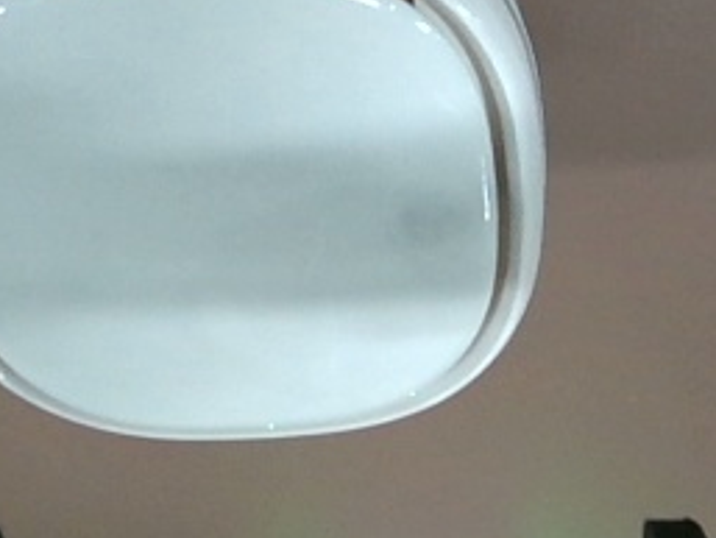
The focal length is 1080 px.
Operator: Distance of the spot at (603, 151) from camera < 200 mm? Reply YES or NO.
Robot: NO
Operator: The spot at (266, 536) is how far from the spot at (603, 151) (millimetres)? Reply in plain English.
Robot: 258 mm
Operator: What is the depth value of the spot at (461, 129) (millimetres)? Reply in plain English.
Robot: The spot at (461, 129) sits about 193 mm away.
